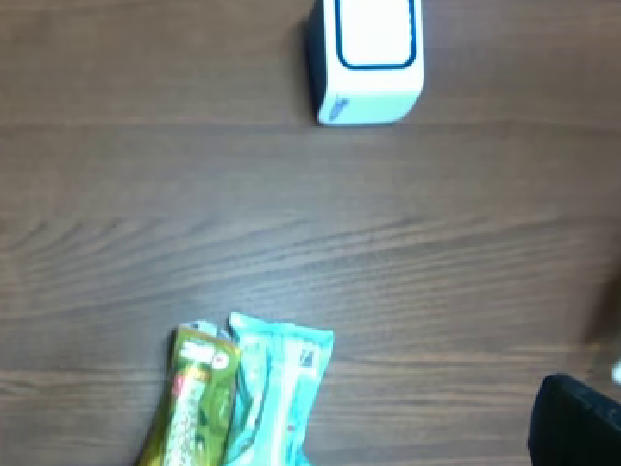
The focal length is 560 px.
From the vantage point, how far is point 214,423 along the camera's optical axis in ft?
1.348

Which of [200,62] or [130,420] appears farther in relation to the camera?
[200,62]

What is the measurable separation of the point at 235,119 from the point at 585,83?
37.8cm

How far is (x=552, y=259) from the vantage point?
0.559 metres

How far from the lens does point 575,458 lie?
0.282 feet

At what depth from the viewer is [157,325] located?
0.450 meters

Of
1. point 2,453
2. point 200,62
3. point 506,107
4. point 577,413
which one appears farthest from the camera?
point 506,107

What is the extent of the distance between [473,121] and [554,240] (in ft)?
0.447

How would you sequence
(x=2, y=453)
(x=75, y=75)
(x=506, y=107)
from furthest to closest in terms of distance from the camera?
(x=506, y=107), (x=75, y=75), (x=2, y=453)

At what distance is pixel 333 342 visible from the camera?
0.481 m

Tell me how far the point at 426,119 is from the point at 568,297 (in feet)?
0.685

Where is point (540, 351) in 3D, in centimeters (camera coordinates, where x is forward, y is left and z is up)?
(53.1, -19.9, -10.3)

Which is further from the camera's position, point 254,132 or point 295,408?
point 254,132

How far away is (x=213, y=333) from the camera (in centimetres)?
42.7

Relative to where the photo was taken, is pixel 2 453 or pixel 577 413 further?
pixel 2 453

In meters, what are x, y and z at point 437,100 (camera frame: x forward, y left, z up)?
(0.575, -0.123, 0.132)

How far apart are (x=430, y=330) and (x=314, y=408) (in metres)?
0.123

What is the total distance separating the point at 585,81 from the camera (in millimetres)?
628

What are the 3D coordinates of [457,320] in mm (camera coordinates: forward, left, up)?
(519, -126, -76)

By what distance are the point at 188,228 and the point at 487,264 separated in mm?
274

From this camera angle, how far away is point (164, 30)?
1.708ft

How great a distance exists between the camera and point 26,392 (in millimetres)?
411

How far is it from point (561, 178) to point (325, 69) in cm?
26.6
